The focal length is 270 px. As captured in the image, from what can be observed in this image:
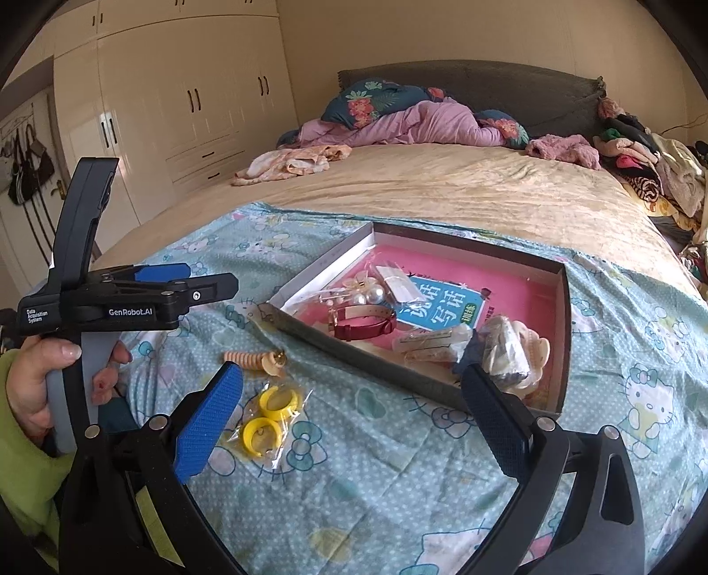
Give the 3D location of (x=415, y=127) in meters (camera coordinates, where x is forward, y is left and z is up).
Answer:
(1.268, -0.347, 0.894)

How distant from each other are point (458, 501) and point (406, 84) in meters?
2.31

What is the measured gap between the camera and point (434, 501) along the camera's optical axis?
0.479 feet

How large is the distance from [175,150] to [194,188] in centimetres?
38.4

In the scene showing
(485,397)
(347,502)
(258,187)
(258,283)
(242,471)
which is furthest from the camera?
(258,187)

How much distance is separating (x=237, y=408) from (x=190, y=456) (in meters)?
0.19

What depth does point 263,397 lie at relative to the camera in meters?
0.23

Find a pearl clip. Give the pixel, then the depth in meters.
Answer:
[370, 292], 0.305 meters

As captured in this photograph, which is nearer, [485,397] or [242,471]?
[485,397]

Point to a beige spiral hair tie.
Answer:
[248, 359]

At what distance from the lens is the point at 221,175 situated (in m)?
2.07

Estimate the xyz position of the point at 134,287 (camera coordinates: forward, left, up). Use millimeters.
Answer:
(117, 122, 1)

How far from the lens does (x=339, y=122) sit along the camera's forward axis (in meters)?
1.25

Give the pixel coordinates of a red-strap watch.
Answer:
(365, 323)

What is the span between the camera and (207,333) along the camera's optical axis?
30.6 centimetres

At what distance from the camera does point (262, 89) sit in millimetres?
2044

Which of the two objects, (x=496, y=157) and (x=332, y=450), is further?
(x=496, y=157)

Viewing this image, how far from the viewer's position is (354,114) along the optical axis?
1.22m

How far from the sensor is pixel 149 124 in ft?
4.36

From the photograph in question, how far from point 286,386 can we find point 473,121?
1.53m
